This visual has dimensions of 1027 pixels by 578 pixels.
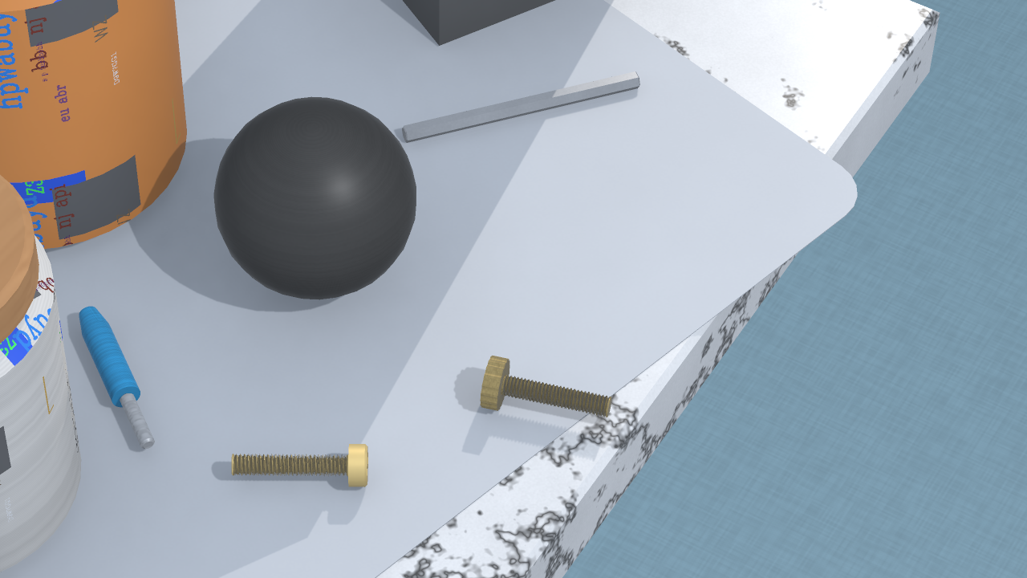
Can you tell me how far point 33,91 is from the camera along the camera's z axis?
2.504ft

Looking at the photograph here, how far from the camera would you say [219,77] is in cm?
86.4

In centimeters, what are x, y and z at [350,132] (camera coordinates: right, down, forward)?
(-4.4, -4.2, 77.5)

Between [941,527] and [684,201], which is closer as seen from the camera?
[684,201]

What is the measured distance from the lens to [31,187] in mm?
790

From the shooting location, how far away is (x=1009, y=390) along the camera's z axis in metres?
1.93

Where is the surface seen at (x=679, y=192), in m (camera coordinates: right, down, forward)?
(0.048, -0.028, 0.837)

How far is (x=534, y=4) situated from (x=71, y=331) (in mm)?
184

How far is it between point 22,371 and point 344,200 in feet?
0.37

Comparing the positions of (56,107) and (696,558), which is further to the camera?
(696,558)

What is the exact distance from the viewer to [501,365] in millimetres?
774

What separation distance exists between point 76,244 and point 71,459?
95 mm

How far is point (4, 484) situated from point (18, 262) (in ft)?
0.21

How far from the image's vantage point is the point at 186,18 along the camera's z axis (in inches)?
34.68

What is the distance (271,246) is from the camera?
772mm

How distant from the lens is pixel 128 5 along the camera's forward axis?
2.503 ft

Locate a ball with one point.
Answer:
(315, 198)

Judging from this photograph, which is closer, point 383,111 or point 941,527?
point 383,111
